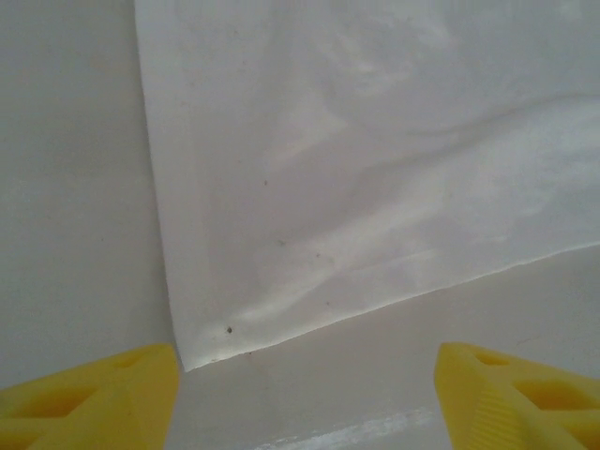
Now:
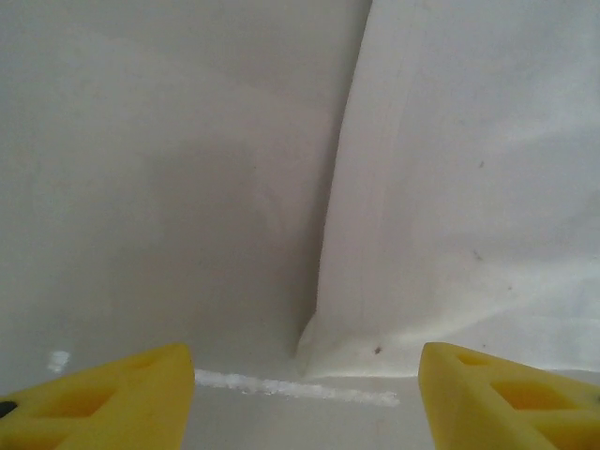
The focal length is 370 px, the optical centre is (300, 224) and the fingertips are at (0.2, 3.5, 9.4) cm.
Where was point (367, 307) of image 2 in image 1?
[211, 302]
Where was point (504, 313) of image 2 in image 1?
[334, 275]
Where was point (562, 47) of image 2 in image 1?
[290, 91]
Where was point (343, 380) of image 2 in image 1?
[221, 363]
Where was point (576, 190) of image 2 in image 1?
[346, 173]
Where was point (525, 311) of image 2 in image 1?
[351, 268]
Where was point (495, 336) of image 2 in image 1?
[335, 293]
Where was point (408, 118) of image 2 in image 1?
[200, 172]
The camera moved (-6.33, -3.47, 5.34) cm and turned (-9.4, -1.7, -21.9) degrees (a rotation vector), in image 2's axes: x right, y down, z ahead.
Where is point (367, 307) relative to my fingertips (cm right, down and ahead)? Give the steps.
Same point in image 1: (211, 302)
Lens distortion: small
Without the rotation = (211, 302) rotated by (9.4, 1.7, 21.9) degrees = (213, 206)
Shift in x = 213 - 367 = -154 px
Pixels from centre = 213 - 300 = -87 px
Depth = (focal length · move right - pixels from centre · move ahead) / shift = (370 · (-6.33) - (-87) · 5.34) / (-154) = (-2342.1 - (-464.58)) / (-154) = -1877.52 / (-154) = 12.2 cm
Right of the camera = (x - centre x) · depth / focal length = (367 - 300) · 12.2 / 370 = 2.2 cm
Down from the camera = (y - centre y) · depth / focal length = (307 - 224) · 12.2 / 370 = 2.7 cm
Offset = (right, down, depth) - fingertips = (2.2, 2.7, 12.2) - (0.2, 3.5, 9.4) = (2.0, -0.8, 2.8) cm
Is that point where the fingertips would close? no
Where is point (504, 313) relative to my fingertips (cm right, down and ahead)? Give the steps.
Same point in image 1: (334, 275)
Lens distortion: small
Without the rotation = (334, 275) rotated by (9.4, 1.7, 21.9) degrees = (335, 226)
Shift in x = 335 - 504 = -169 px
Pixels from centre = 335 - 300 = 35 px
Depth = (focal length · move right - pixels from centre · move ahead) / shift = (370 · (-6.33) - 35 · 5.34) / (-169) = (-2342.1 - 186.9) / (-169) = -2529 / (-169) = 15.0 cm
Right of the camera ≈ 8.4 cm
Down from the camera ≈ 3.7 cm
Offset = (right, down, depth) - fingertips = (8.4, 3.7, 15.0) - (0.2, 3.5, 9.4) = (8.2, 0.2, 5.6) cm
Is that point where the fingertips would close? no
